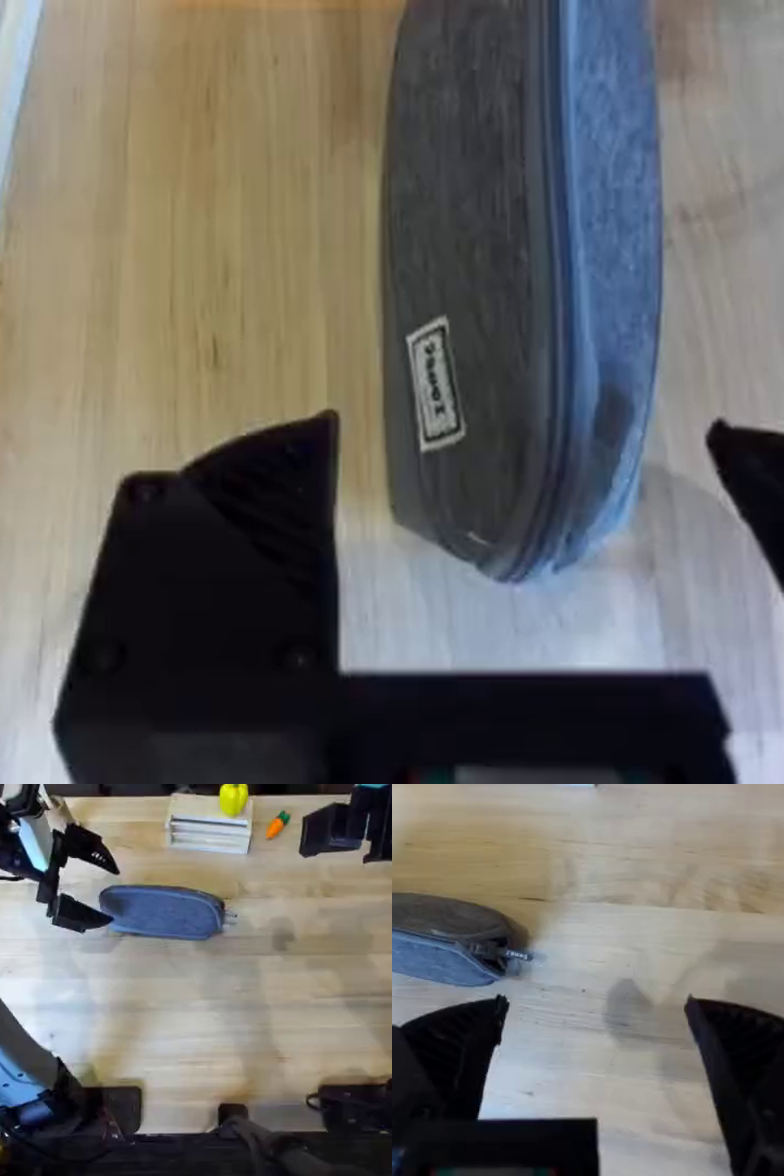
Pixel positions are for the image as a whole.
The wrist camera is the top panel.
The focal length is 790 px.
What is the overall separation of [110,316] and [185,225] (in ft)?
0.15

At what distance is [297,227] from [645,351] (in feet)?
0.46

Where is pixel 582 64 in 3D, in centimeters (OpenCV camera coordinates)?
(4.7, -8.0, 19.9)

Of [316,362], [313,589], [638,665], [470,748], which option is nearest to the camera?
[470,748]

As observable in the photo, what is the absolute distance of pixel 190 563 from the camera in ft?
0.38

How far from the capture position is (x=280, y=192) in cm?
30.3

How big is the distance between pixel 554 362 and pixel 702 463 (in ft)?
0.37

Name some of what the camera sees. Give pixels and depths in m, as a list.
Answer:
- small white label [432,390]: 0.224 m
- bag [527,260]: 0.192 m

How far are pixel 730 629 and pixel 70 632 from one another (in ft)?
0.71

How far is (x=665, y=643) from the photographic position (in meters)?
0.26

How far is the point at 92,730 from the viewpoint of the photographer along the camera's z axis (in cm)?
9.3

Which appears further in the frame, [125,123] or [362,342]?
[125,123]

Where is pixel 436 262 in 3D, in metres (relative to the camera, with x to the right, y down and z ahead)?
(0.013, -0.037, 0.231)

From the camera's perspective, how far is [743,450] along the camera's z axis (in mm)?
167

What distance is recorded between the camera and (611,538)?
0.27 metres

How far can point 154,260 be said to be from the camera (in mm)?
297

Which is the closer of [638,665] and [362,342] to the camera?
[638,665]

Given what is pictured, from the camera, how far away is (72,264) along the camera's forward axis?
0.30 metres
